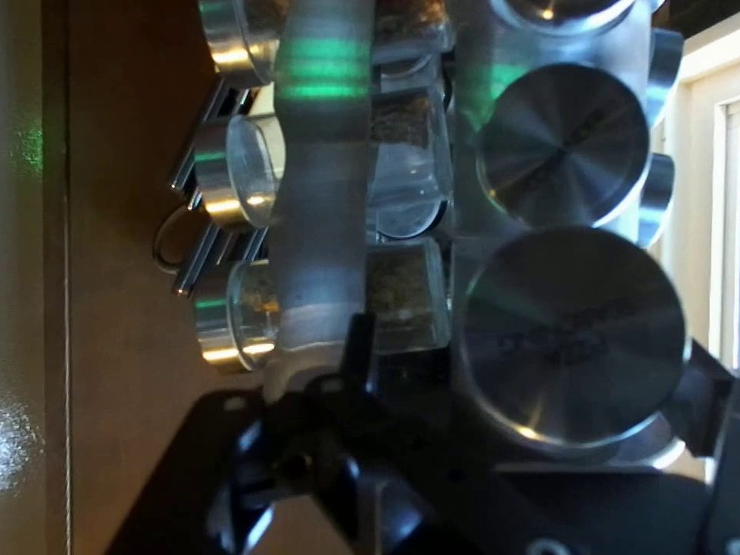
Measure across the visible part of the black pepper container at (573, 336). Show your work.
Actual span ≈ 4.6 cm
Opposite edges: (459, 339), (685, 339)
Span in pixels = 685 - 459 = 226 px
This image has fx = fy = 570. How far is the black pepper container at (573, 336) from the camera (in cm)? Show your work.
Distance from the camera = focal length × actual span / span in pixels = 570 × 4.6 / 226 = 11.6 cm
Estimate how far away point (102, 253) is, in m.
0.554
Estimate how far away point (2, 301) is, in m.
0.542
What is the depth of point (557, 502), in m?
0.088
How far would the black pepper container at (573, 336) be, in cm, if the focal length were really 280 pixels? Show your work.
Distance from the camera = focal length × actual span / span in pixels = 280 × 4.6 / 226 = 5.7 cm
